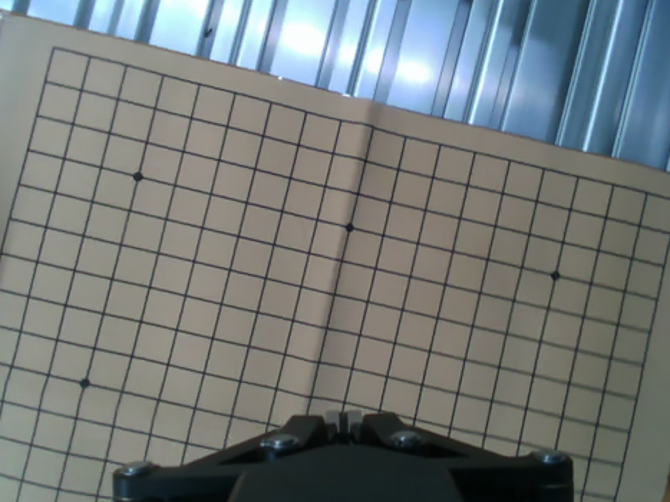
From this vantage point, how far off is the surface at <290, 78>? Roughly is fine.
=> Approx. 43 cm
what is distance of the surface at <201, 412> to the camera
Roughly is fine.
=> Approx. 42 cm
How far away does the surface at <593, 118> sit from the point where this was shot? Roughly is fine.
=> Approx. 43 cm
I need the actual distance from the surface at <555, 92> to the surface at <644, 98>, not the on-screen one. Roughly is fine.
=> Approx. 6 cm
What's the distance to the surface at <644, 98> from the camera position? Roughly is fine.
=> Approx. 43 cm
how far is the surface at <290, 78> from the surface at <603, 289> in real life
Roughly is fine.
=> Approx. 25 cm
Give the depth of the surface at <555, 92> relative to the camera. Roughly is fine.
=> Approx. 43 cm
